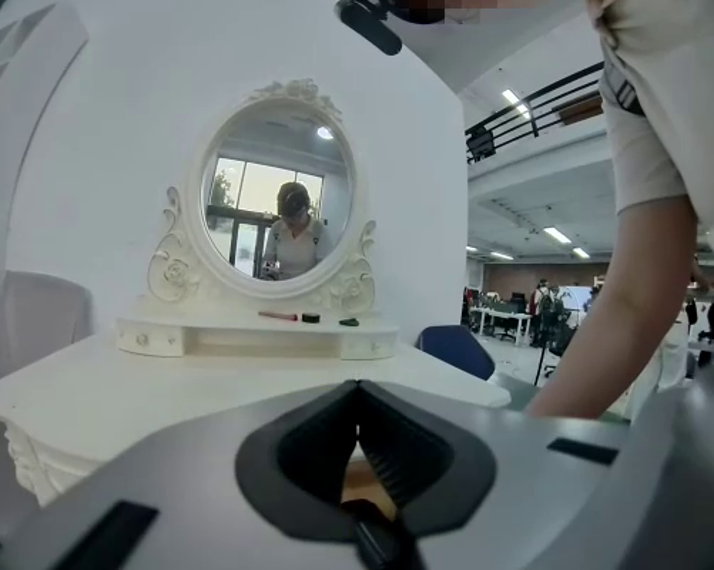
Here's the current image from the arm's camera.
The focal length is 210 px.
Compare the depth of the spot at pixel (x=475, y=262) and the spot at pixel (x=177, y=220). Which is farther?
the spot at pixel (x=475, y=262)

What depth would a depth sensor at the camera report for the spot at pixel (x=371, y=203)? Measure in cm.
about 63.7 cm

Depth to the spot at pixel (x=429, y=378), please. Measure in cm.
about 49.0 cm

Is the spot at pixel (x=234, y=297) nearer than 40 cm to the camera or not? (Y/N)
N

Which is nearer to the camera, would you say: the spot at pixel (x=409, y=137) or the spot at pixel (x=351, y=107)?
the spot at pixel (x=351, y=107)

